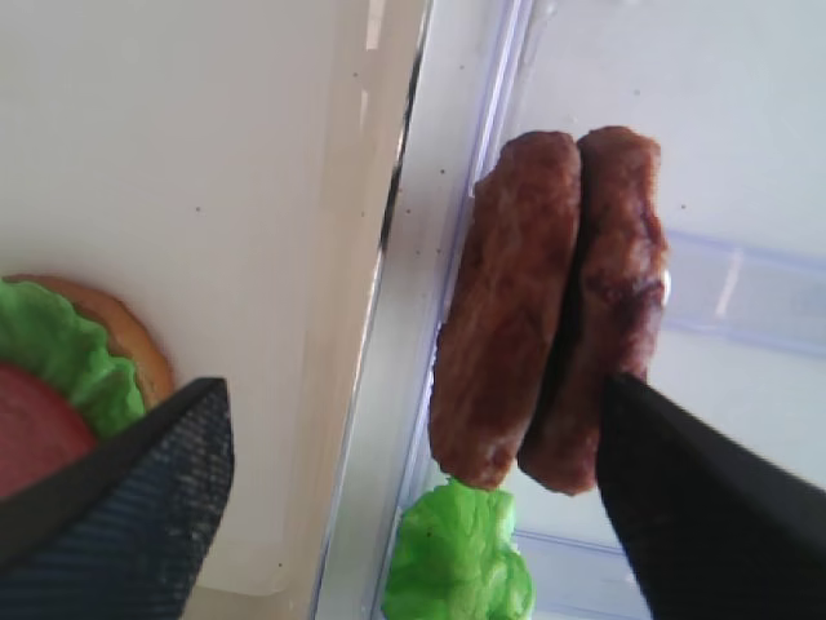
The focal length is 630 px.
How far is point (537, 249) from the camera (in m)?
0.124
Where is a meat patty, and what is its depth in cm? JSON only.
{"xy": [497, 332], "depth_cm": 12.6}
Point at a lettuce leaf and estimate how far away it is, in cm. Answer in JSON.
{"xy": [47, 339], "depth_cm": 20.4}
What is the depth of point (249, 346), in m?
0.223
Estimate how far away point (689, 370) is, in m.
0.223
